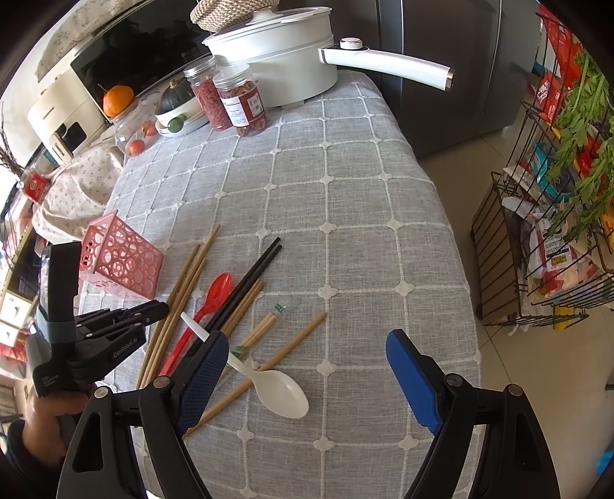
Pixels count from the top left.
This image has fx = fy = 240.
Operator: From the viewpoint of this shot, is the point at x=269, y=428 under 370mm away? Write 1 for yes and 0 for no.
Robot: 1
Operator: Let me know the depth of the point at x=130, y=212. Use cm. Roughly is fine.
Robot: 33cm
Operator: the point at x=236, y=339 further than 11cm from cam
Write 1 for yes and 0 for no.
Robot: 1
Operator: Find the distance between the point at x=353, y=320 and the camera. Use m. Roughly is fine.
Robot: 0.20m
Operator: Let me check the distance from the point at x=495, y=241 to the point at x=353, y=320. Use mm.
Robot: 380mm
